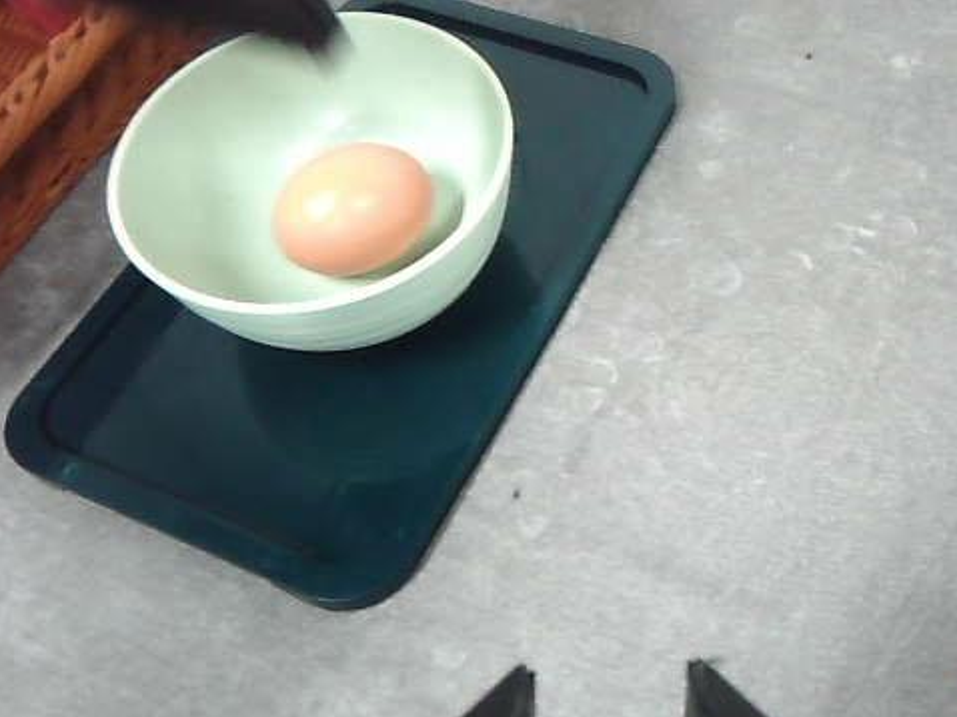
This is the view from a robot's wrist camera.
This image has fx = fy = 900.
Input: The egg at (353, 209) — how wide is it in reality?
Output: approx. 5.9 cm
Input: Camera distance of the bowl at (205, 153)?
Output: approx. 32.9 cm
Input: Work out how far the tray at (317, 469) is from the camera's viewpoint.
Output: approx. 31.3 cm
